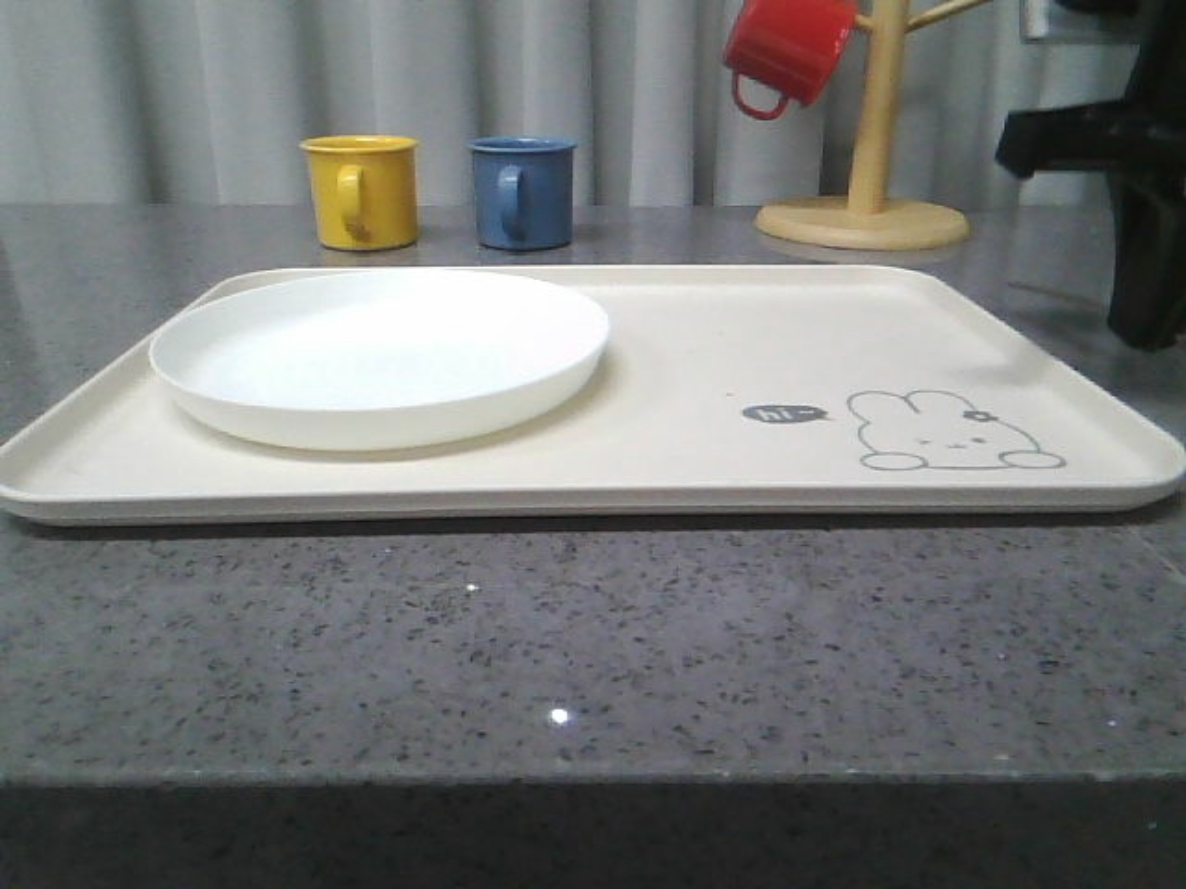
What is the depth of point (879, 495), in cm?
26.7
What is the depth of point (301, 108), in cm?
75.7
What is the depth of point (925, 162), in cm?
78.4
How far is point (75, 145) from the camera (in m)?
0.754
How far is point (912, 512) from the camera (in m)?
0.275
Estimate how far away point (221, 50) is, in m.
0.722
